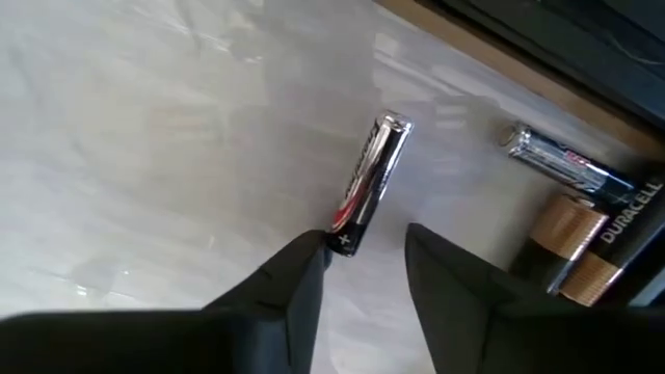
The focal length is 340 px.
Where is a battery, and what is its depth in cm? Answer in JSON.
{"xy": [393, 126], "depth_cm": 8.7}
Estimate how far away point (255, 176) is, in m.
0.090
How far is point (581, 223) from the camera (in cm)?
9.7
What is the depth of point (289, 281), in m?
0.069
